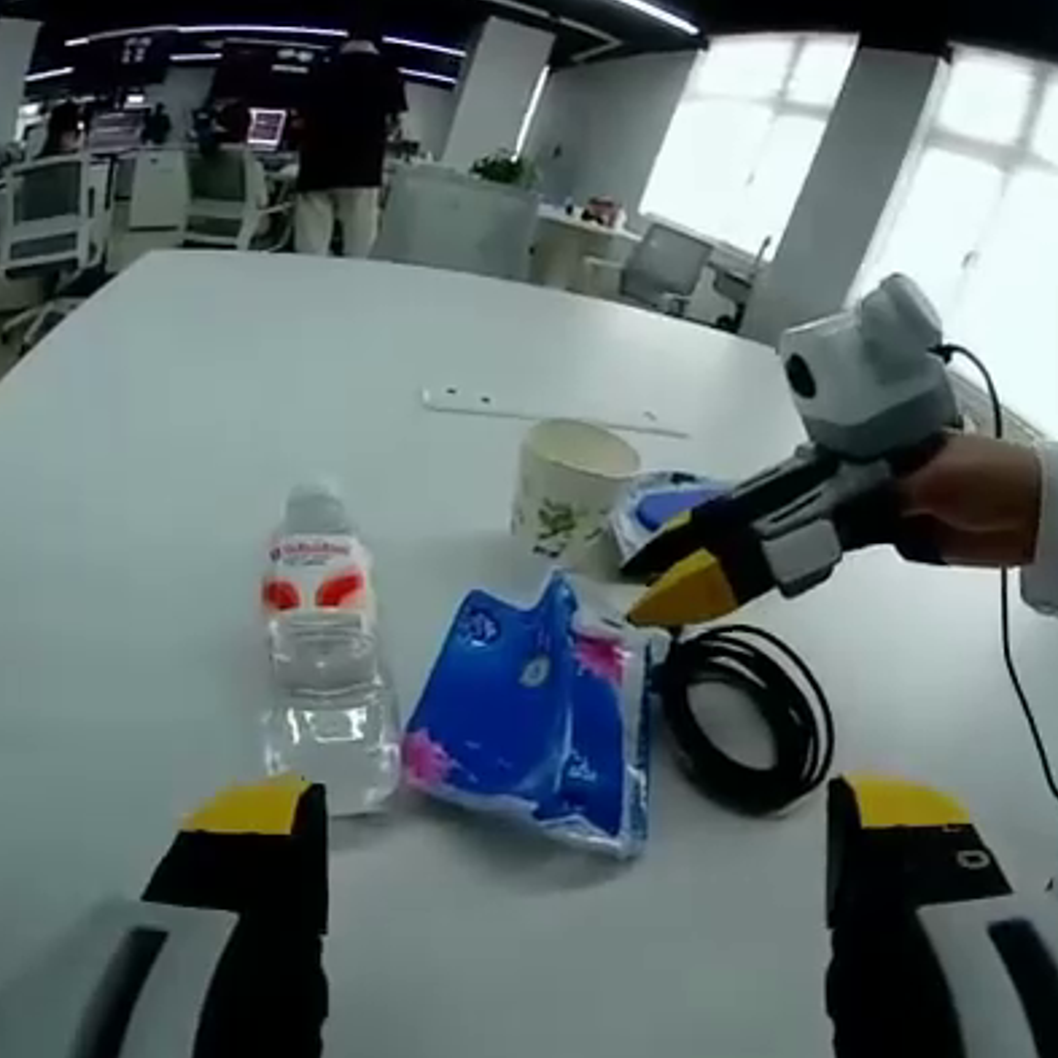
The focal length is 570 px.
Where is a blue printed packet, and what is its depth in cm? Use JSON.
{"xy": [526, 730], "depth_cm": 23.9}
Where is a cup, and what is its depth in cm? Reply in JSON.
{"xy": [569, 502], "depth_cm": 31.9}
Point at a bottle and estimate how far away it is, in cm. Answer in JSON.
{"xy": [329, 730], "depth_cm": 18.6}
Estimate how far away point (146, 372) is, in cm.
39.3
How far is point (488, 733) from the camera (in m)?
0.242
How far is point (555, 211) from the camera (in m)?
3.192
